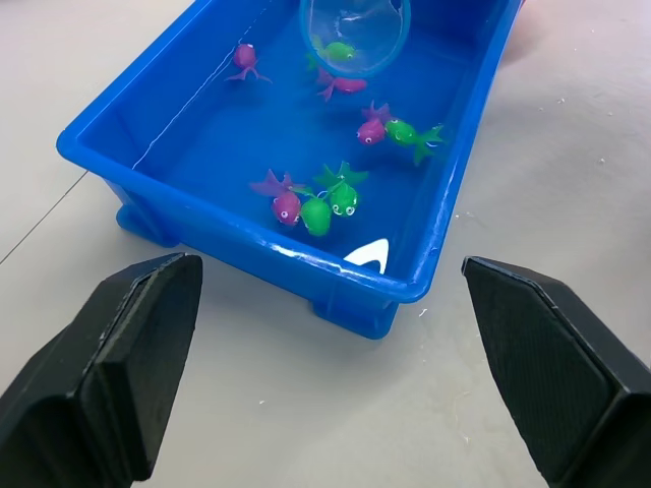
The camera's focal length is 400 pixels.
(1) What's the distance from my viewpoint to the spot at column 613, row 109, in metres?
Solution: ~0.339 metres.
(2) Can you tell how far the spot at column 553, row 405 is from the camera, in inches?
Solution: ~2.6 inches.
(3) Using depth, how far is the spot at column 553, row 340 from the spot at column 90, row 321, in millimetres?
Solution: ~75 millimetres.
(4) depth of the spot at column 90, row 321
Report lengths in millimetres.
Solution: ~62 millimetres.
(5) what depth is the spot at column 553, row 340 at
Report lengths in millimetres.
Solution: ~65 millimetres.
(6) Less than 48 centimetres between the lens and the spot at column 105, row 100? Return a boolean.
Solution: True
